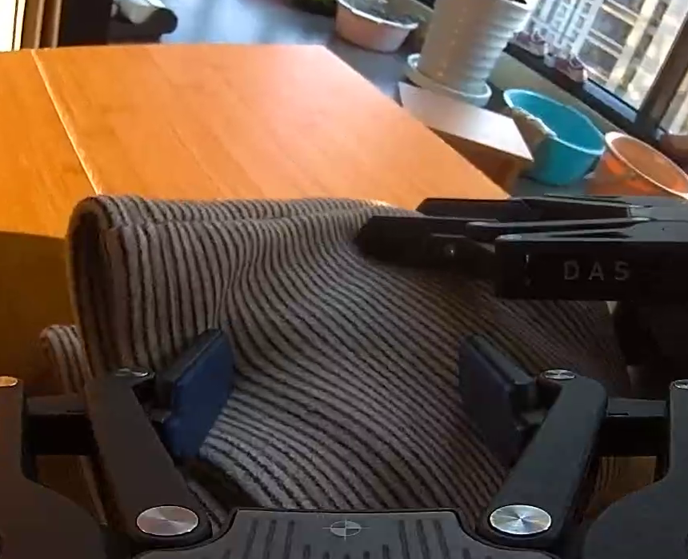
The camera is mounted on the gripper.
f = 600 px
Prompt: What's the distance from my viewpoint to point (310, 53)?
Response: Approximately 50.2 centimeters.

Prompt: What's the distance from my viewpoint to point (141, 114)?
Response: Approximately 34.5 centimeters.

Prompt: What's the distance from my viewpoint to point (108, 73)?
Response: Approximately 37.1 centimeters.

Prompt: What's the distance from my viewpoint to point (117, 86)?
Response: Approximately 36.1 centimeters.

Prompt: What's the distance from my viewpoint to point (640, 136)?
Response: Approximately 180.7 centimeters.

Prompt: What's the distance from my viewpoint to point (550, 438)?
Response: Approximately 8.4 centimeters.

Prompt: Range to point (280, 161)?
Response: Maybe 35.5 centimeters.

